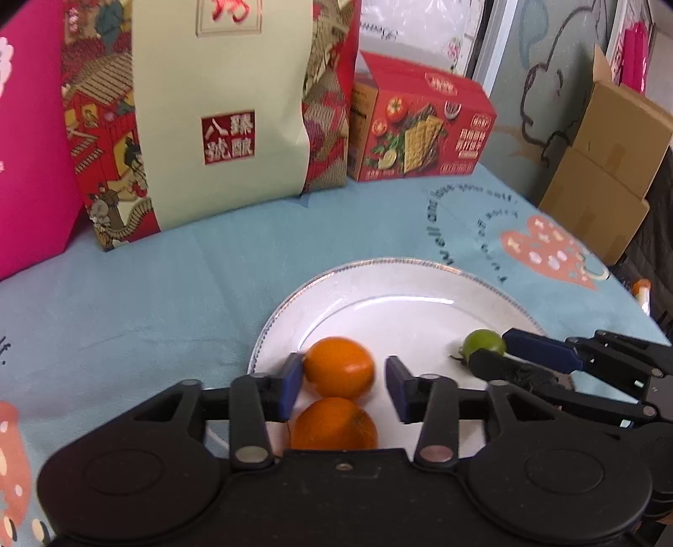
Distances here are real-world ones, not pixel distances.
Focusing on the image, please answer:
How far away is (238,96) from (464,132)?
0.300 metres

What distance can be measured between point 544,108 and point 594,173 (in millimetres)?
270

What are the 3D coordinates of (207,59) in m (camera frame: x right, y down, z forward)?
(-0.090, -0.151, 0.150)

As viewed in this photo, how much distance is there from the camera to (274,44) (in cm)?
16.9

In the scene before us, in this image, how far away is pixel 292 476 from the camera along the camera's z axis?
0.178 feet

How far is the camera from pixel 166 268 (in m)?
0.208

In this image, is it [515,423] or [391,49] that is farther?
[391,49]

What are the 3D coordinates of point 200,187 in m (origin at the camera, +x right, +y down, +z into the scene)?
(-0.114, -0.079, 0.220)

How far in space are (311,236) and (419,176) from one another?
0.651ft

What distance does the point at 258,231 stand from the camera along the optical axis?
0.251 meters

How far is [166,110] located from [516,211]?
418 mm

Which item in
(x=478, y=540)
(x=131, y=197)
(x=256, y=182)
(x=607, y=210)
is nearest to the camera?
(x=478, y=540)

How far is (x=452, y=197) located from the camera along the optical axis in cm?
35.7

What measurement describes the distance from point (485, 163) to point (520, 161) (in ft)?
0.676

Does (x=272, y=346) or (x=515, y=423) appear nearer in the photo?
(x=515, y=423)

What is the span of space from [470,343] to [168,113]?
9.80 inches

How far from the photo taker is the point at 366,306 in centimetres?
20.7

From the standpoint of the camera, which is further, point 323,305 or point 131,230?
point 131,230

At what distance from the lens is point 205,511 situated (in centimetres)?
4.2

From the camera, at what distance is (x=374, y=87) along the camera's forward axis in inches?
10.25

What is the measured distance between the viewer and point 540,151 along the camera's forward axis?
2.691 ft

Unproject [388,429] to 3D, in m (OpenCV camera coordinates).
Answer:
(0.024, 0.075, 0.155)

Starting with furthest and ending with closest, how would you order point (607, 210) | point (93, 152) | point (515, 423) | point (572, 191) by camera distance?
1. point (572, 191)
2. point (607, 210)
3. point (93, 152)
4. point (515, 423)
